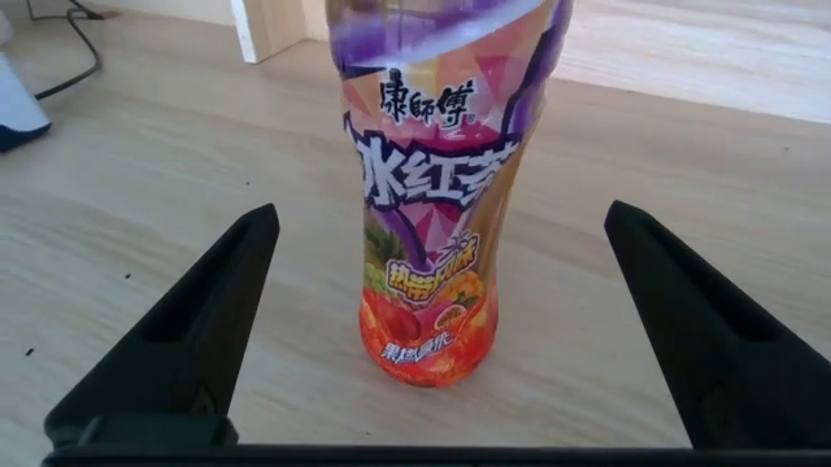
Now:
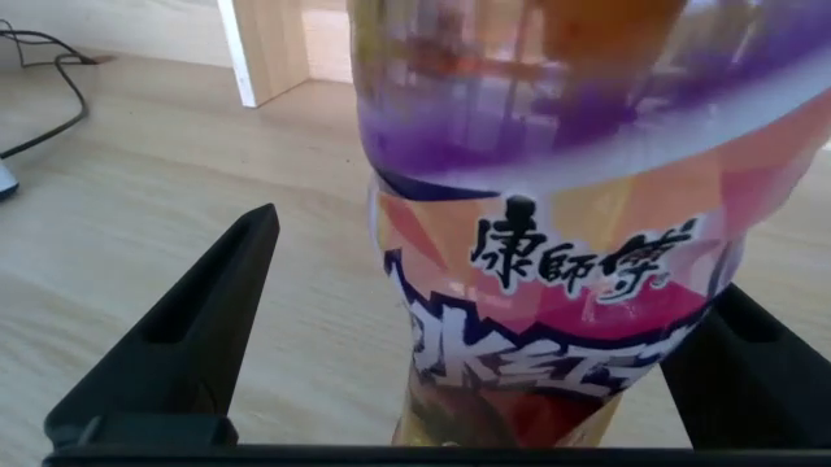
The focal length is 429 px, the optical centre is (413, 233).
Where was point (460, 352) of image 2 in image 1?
[382, 170]
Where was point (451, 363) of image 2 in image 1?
[380, 183]
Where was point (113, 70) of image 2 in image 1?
[120, 26]
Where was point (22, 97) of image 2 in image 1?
[38, 49]
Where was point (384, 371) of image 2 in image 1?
[362, 267]
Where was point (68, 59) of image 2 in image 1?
[76, 13]
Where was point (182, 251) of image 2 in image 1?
[198, 180]
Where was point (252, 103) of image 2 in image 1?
[253, 59]
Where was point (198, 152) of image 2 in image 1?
[206, 101]
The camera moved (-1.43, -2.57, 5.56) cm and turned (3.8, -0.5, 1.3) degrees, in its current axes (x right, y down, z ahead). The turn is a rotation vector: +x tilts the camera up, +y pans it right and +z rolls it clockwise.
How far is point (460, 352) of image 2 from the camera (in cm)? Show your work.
In image 1: (382, 170)
Lens distortion: small
Corrected for the turn = (382, 170) rotated by (-3.8, 0.5, -1.3) degrees = (385, 200)
Parallax in y = 200 − 352 = -152 px
Pixels from centre = 200 − 233 = -33 px
Depth = (focal length × move down − pixels from centre × move ahead) ÷ parallax = (429 × (-2.57) − (-33) × 5.56) ÷ (-152) = (-1102.53 − (-183.48)) ÷ (-152) = -919.05 ÷ (-152) = 6.0 cm
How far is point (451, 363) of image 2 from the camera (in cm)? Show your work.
In image 1: (380, 183)
Lens distortion: small
Corrected for the turn = (380, 183) rotated by (-3.8, 0.5, -1.3) degrees = (383, 212)
Parallax in y = 212 − 363 = -151 px
Pixels from centre = 212 − 233 = -21 px
Depth = (focal length × move down − pixels from centre × move ahead) ÷ parallax = (429 × (-2.57) − (-21) × 5.56) ÷ (-151) = (-1102.53 − (-116.76)) ÷ (-151) = -985.77 ÷ (-151) = 6.5 cm
